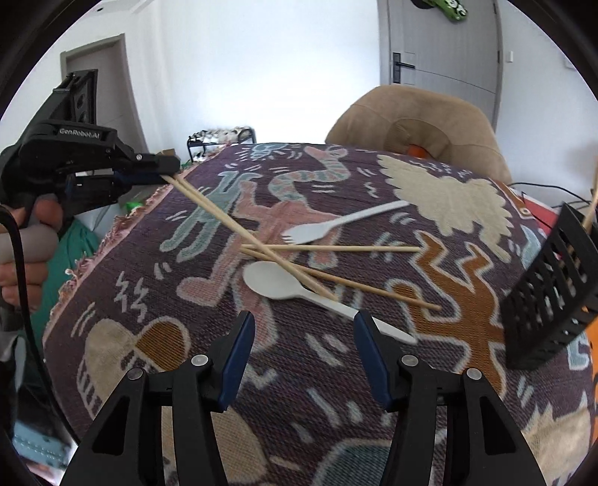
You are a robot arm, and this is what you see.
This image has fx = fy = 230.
How do the tan chair at (411,127) and the white fork at (336,224) compare, which is closer to the camera?
The white fork.

Between the tan chair at (411,127) and the point at (475,174), what's the distance? Roughly is fine.
Approx. 258 millimeters.

How far is the woven patterned cloth at (274,399) from where the picture was taken? Roughly is fine.
Approx. 129 millimeters.

Of the white spoon at (277,280) and the point at (312,350), which sits deeper in the scene?
The white spoon at (277,280).

Checking: how far is the point at (191,179) from my camera right now? Roughly is fine.
Approx. 390 millimeters.

Depth of the point at (239,285) from the viewer? Roughly is fine.
Approx. 203 millimeters.

The point at (175,356) or the point at (475,174), farther from camera?
The point at (475,174).

How far does the camera sit from the point at (208,173)? Roughly is fine.
Approx. 403 millimeters.

